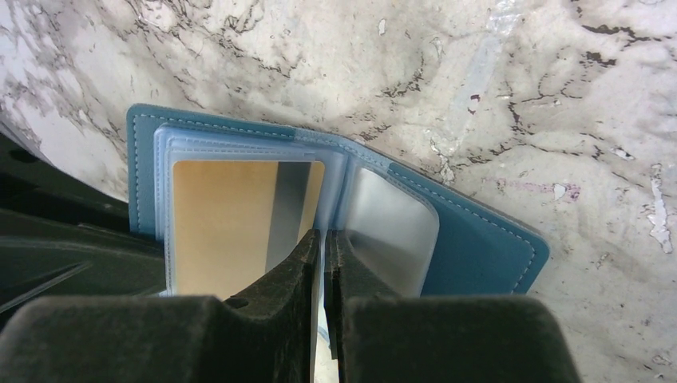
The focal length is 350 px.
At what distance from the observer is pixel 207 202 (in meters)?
0.130

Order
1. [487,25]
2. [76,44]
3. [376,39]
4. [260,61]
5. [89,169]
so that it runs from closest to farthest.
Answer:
[487,25] < [376,39] < [260,61] < [76,44] < [89,169]

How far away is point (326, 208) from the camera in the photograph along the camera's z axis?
0.145 metres

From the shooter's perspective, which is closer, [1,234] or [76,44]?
[1,234]

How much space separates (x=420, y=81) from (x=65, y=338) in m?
0.109

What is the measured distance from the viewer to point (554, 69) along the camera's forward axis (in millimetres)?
92

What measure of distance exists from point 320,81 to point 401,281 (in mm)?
85

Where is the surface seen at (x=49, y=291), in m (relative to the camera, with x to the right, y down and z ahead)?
(-0.113, 0.038, 0.133)

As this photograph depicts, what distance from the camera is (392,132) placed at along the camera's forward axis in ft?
0.410

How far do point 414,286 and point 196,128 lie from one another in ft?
0.326

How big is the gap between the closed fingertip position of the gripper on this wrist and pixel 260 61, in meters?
0.082

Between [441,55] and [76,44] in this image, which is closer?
[441,55]

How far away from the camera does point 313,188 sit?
0.458 ft

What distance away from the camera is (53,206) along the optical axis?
0.136 m

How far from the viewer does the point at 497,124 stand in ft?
0.341

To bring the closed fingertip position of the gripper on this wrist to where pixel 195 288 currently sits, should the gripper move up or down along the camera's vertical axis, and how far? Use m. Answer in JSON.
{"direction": "down", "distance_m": 0.021}

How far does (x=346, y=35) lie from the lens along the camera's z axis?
0.408 feet

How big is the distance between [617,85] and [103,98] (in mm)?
297

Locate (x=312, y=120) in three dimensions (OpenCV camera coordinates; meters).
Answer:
(-0.012, -0.031, 0.145)

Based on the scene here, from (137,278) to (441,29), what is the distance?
14.3 centimetres

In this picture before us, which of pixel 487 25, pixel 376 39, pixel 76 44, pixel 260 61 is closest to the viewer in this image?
pixel 487 25

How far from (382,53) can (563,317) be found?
0.344 ft

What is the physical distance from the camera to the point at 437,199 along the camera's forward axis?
4.76 inches

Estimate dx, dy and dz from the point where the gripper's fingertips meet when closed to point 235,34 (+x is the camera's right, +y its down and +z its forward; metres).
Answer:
(-0.041, -0.090, 0.006)

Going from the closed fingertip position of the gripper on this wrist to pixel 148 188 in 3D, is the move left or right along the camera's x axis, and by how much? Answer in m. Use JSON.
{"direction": "left", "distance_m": 0.063}

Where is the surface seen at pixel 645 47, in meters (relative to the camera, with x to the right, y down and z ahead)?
(0.072, -0.035, 0.081)

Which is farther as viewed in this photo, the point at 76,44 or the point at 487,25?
the point at 76,44
